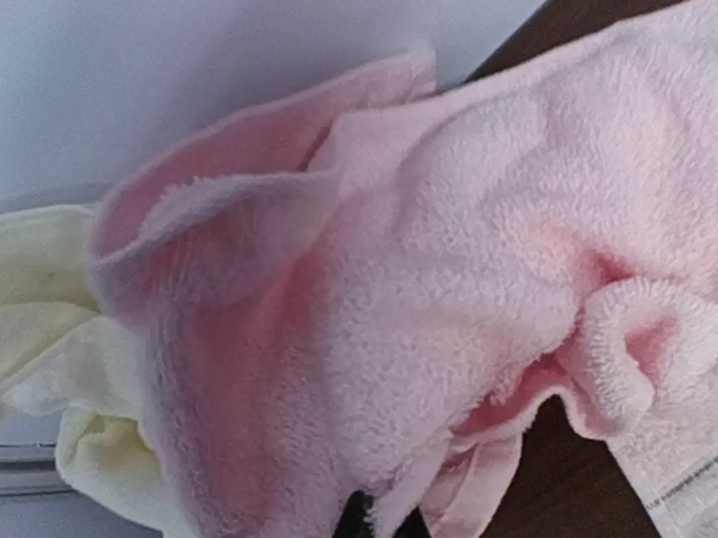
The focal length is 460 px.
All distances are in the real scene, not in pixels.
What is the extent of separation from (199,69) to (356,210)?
66mm

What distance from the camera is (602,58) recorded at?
125 millimetres

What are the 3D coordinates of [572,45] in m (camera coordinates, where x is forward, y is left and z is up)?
(0.136, -0.075, 0.080)

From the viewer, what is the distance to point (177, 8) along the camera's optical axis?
0.355 feet

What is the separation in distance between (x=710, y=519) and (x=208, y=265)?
0.526ft

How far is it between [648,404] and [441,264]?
0.217ft

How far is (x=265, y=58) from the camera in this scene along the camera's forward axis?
134 millimetres

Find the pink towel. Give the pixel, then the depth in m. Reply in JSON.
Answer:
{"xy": [473, 276], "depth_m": 0.112}

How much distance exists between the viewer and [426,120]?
0.483 ft

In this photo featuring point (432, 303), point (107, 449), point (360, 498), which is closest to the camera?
point (360, 498)

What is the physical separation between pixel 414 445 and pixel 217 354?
0.055m

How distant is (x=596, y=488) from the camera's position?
121 millimetres

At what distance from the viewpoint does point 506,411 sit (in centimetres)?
11.5

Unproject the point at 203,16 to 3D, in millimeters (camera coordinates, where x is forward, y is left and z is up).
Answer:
(114, 46, 73)

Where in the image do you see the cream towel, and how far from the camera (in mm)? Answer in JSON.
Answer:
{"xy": [14, 316], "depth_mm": 117}

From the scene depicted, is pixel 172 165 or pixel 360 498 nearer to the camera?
pixel 360 498

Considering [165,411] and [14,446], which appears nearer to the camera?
[165,411]

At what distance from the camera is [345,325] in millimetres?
114

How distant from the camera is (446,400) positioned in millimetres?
98
